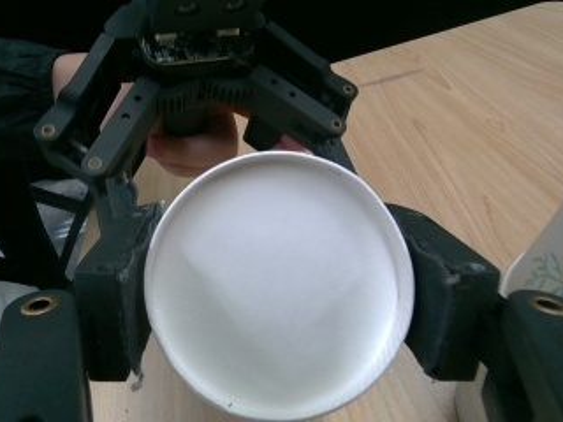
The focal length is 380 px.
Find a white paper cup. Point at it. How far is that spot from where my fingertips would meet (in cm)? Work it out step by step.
Where the fingertips would meet: pixel (266, 233), depth ~ 11.2 cm
White paper cup: pixel (280, 273), depth ~ 7.9 cm
Ahead = object depth - fingertip depth = 7.9 - 11.2 = -3.3 cm
Right of the fingertips ~ 0.0 cm
Down from the fingertips ~ 0.6 cm
Distance = sqrt(ahead**2 + right**2 + down**2) = sqrt((-3.3)**2 + 0.0**2 + 0.6**2) = 3.4 cm
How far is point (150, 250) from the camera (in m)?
0.078
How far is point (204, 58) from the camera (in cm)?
16.2
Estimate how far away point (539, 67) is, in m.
0.386
